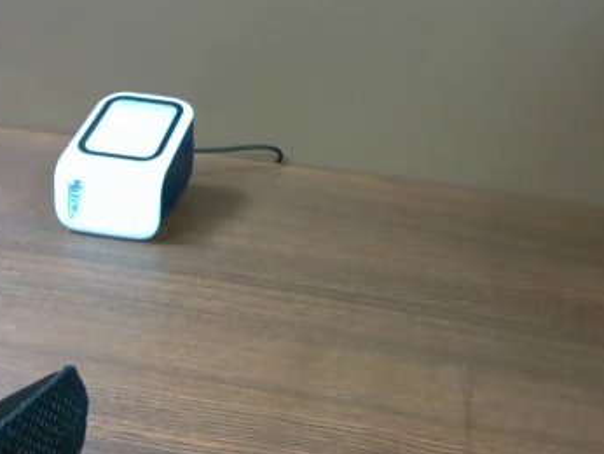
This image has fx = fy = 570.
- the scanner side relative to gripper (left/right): Left
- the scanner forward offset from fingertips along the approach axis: 35.0 centimeters
